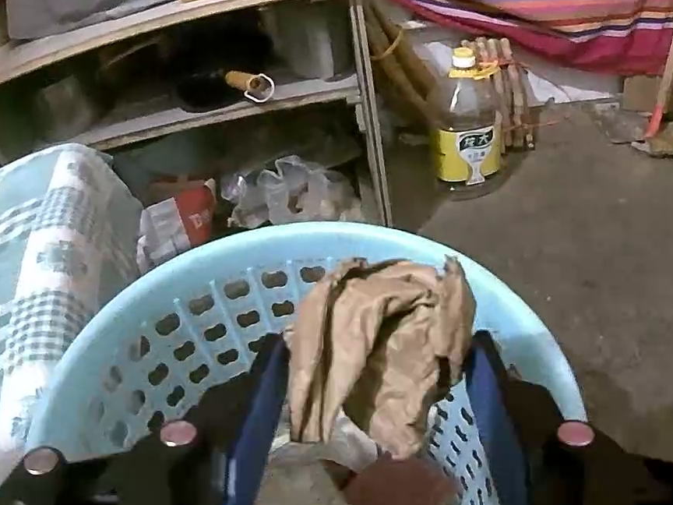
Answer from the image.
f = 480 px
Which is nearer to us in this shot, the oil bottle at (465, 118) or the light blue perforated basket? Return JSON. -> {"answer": "light blue perforated basket"}
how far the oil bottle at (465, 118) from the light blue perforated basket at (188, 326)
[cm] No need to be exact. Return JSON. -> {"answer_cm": 85}
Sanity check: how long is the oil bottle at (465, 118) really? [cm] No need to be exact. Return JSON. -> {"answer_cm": 34}
